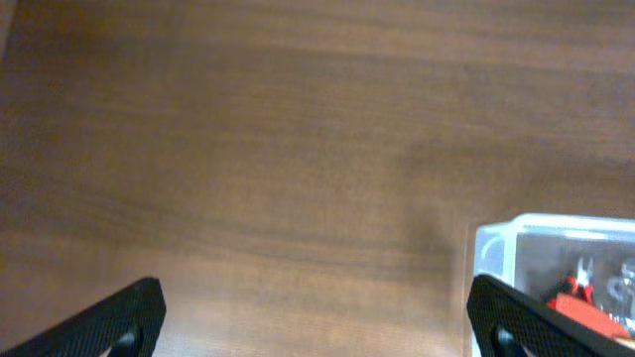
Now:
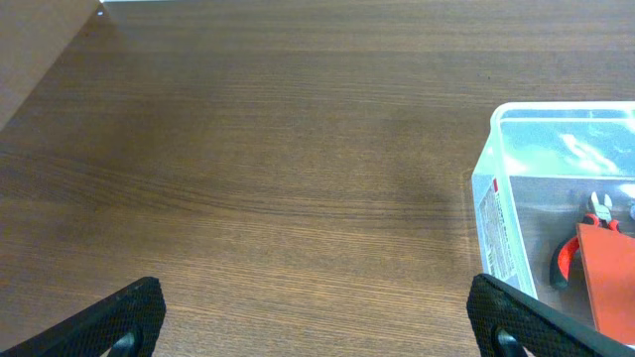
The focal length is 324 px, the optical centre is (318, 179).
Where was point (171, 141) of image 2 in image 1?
[176, 170]
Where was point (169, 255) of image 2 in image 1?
[198, 297]
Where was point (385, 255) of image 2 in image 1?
[391, 303]
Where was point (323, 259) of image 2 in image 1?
[337, 305]
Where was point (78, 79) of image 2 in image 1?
[48, 75]
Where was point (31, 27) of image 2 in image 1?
out of view
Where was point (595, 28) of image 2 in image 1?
out of view
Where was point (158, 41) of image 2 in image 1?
[131, 18]
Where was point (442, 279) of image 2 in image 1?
[436, 326]
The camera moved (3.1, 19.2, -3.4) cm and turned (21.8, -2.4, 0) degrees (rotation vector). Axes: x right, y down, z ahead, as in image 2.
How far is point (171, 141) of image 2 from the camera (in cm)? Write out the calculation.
In image 1: (176, 170)
Lens distortion: small
With the camera's turn undone = (176, 170) rotated by (-21.8, 2.4, 0) degrees = (183, 297)
Parallax in y = 297 − 141 = 156 px
Pixels from centre = 297 − 179 = 118 px
Depth = (focal length × move down − pixels from centre × move ahead) / parallax = (324 × 19.2 − 118 × (-3.4)) / 156 = (6220.8 − (-401.2)) / 156 = 6622 / 156 = 42.4 cm
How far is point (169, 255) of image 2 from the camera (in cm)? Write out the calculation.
In image 1: (198, 297)
Lens distortion: small
With the camera's turn undone = (198, 297) rotated by (-21.8, 2.4, 0) degrees = (185, 465)
Parallax in y = 465 − 255 = 210 px
Pixels from centre = 465 − 179 = 286 px
Depth = (focal length × move down − pixels from centre × move ahead) / parallax = (324 × 19.2 − 286 × (-3.4)) / 210 = (6220.8 − (-972.4)) / 210 = 7193.2 / 210 = 34.3 cm
